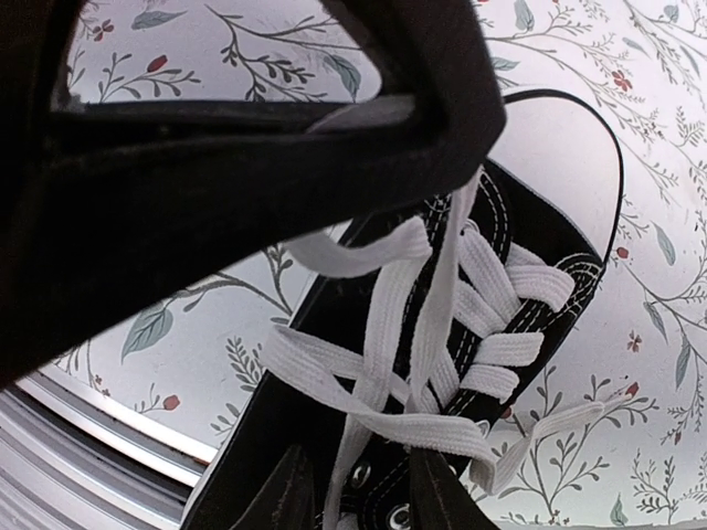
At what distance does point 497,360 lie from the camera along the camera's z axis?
98mm

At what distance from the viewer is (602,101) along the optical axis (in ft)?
0.513

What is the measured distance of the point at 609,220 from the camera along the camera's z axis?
0.356 ft

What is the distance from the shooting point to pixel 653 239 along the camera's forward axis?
0.153 meters

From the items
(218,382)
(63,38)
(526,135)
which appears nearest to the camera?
(63,38)

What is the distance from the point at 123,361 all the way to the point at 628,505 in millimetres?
272

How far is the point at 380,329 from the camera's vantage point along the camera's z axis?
0.304ft

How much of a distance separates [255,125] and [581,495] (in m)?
0.211

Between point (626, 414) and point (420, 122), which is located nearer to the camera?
point (420, 122)

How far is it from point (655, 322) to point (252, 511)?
7.76 inches

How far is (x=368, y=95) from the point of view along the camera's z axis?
0.150 m

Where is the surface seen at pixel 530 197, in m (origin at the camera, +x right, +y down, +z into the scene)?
(0.054, -0.020, 0.107)

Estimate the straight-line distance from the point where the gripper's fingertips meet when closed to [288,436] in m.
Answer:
0.022

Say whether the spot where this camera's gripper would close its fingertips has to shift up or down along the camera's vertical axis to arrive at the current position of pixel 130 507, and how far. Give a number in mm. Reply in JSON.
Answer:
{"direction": "down", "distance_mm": 66}

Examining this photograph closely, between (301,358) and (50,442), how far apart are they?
0.163 m

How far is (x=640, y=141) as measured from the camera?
0.156 meters

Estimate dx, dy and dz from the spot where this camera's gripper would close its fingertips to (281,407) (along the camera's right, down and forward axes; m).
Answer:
(-0.023, -0.010, 0.009)

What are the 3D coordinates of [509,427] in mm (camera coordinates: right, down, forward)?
(67, 72, 144)

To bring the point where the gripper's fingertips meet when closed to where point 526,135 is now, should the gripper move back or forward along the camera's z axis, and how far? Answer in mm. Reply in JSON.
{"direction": "forward", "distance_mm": 20}

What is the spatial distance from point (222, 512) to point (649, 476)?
8.64 inches

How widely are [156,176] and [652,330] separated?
0.696ft

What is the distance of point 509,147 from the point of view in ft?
0.369

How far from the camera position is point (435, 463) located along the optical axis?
7.7 centimetres

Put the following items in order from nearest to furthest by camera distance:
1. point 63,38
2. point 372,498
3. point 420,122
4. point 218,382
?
point 63,38, point 420,122, point 372,498, point 218,382

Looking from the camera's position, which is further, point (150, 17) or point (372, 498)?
point (150, 17)

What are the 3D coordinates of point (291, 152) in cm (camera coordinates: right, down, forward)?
(-0.7, -1.2, 3.9)
